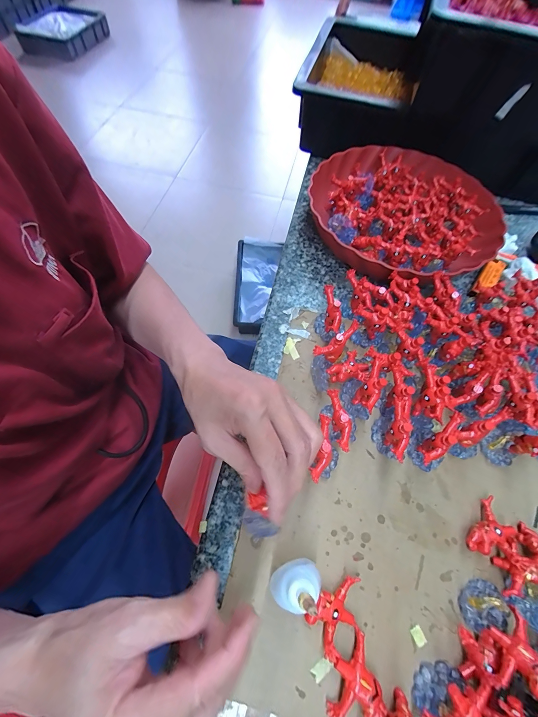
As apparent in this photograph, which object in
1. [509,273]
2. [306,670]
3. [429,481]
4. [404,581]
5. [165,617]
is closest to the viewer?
[165,617]

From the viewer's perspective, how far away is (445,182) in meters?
0.395

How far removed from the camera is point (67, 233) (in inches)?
9.18

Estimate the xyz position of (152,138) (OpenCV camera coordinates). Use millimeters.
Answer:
(-696, -1319, 1748)

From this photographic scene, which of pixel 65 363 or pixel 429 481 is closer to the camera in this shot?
pixel 65 363

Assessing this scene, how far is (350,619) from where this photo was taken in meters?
0.210

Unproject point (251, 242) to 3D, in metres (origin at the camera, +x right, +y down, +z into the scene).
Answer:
(-0.077, -0.501, 1.258)

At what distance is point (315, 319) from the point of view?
332mm

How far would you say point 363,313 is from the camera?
0.288 metres

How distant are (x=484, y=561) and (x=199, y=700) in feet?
0.751

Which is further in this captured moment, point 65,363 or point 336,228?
point 336,228

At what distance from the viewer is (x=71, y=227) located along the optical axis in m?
0.233

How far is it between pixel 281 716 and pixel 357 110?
624mm

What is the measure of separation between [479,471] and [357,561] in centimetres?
14.1

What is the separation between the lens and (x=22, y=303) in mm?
185

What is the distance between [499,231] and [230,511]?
445 millimetres

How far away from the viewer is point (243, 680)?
0.647 ft

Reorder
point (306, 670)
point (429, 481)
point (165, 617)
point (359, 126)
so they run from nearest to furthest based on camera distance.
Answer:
point (165, 617), point (306, 670), point (429, 481), point (359, 126)

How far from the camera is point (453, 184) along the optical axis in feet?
1.275

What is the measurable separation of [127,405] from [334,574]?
282 mm

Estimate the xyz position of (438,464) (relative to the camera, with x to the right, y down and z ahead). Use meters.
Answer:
(0.153, 0.095, 0.264)

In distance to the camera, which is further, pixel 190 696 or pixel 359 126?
pixel 359 126

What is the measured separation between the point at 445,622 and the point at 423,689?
4.3 centimetres
